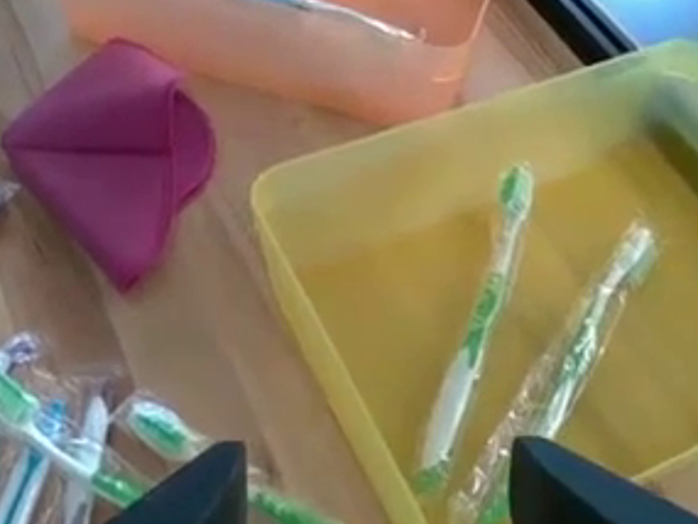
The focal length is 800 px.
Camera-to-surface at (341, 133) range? The depth is 455 millimeters.
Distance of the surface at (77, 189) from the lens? 402 millimeters from the camera.
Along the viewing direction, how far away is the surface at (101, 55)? 450 millimeters.
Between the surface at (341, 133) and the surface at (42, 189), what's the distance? Best guess: 165 millimeters.
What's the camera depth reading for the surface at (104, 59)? Roughly 447 millimeters.
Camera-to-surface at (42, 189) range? 404 millimeters from the camera.
